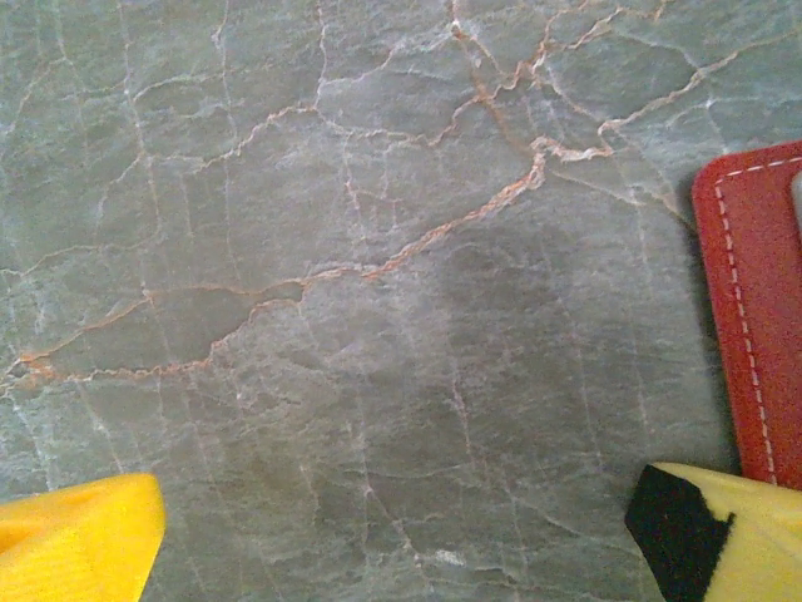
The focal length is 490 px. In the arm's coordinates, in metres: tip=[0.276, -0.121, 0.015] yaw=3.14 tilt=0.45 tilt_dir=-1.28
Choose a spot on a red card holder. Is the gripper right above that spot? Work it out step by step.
Red card holder: pixel (742, 191)
Where the gripper would land: (406, 471)
Gap right in the picture ≈ 0.061 m
Gap up in the picture ≈ 0.052 m
Picture right, in the arm's axes = (cos(yaw), sin(yaw)) = (cos(3.14), sin(3.14)) = (-1.000, 0.002)
Picture up, in the arm's axes = (-sin(yaw), cos(yaw)) = (-0.002, -1.000)
Move = gap right · picture right + gap up · picture up = 0.061 · (-1.000, 0.002) + 0.052 · (-0.002, -1.000) = (-0.061, -0.052) m
Target = tip + move = (0.276, -0.121) + (-0.061, -0.052) = (0.215, -0.173) m
Distance to move = √((-0.061)² + (-0.052)²) = 0.080 m
Lined up (within 0.02 m)? 0.080 ≥ 0.02, so no
